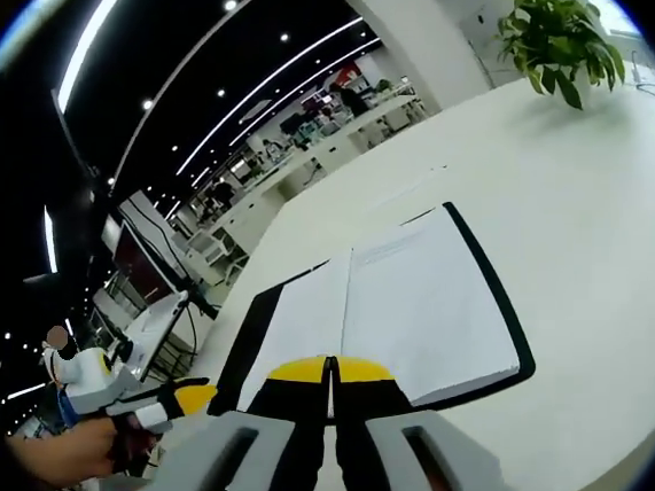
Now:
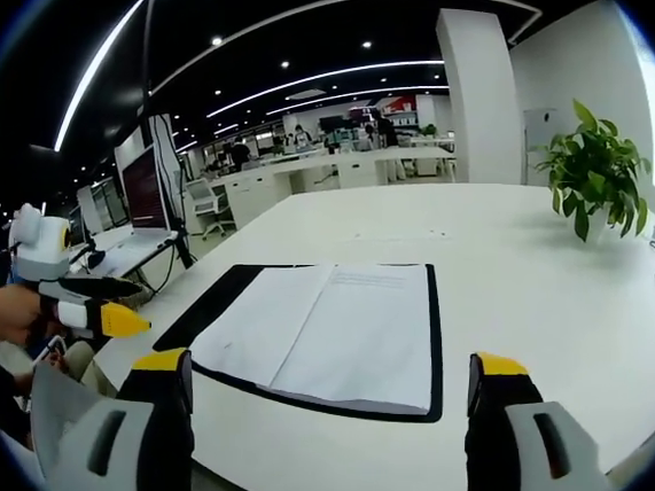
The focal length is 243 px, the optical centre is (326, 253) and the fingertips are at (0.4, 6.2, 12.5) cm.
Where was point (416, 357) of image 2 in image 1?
[479, 307]
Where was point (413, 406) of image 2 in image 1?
[503, 370]
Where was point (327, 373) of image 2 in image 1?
[392, 369]
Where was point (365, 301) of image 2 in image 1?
[398, 271]
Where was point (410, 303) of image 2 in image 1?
[445, 251]
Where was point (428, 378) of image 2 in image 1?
[504, 328]
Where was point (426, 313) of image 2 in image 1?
[468, 255]
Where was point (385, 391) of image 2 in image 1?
[466, 364]
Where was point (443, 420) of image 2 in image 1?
[541, 369]
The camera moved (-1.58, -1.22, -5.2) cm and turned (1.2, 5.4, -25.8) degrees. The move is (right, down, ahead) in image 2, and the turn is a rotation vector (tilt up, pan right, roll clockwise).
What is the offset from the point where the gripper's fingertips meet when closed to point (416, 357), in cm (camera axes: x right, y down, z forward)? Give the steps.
Match in image 1: (479, 307)
Lens distortion: too large to triangulate
Depth by eye ≈ 26.3 cm
Right of the camera ≈ 11.1 cm
Down from the camera ≈ 12.7 cm
Offset = (right, down, depth) − fingertips = (11.1, 12.7, 26.3) − (0.4, 6.2, 12.5) = (10.7, 6.5, 13.8) cm
Between the fingers? no
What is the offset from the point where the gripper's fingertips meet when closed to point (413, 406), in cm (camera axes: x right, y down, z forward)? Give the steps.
Match in image 1: (503, 370)
Lens distortion: too large to triangulate
Depth by eye ≈ 20.3 cm
Right of the camera ≈ 9.0 cm
Down from the camera ≈ 15.9 cm
Offset = (right, down, depth) − fingertips = (9.0, 15.9, 20.3) − (0.4, 6.2, 12.5) = (8.6, 9.7, 7.8) cm
Between the fingers? no
